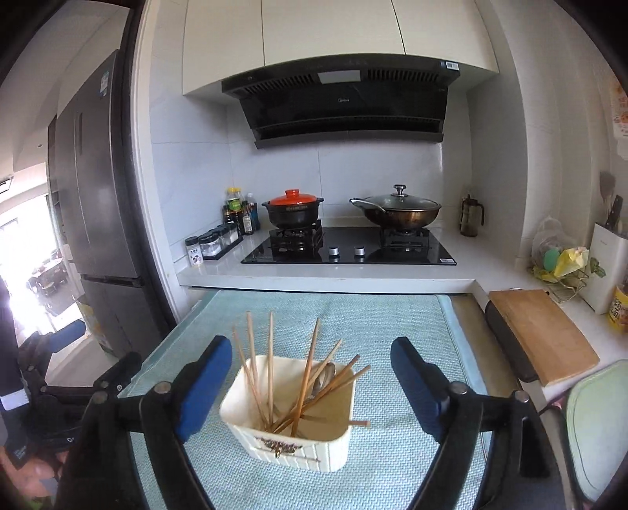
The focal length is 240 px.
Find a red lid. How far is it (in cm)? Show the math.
Location: (293, 197)
Endpoints: (274, 198), (314, 195)
Apparent span = sqrt((314 - 274)^2 + (198 - 195)^2) = 40 px
True span ≈ 16.4 cm
Depth = focal length * true span / apparent span = 240 * 16.4 / 40 = 98.4 cm
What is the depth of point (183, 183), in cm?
83.1
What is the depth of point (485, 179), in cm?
80.3
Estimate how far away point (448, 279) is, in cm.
62.3
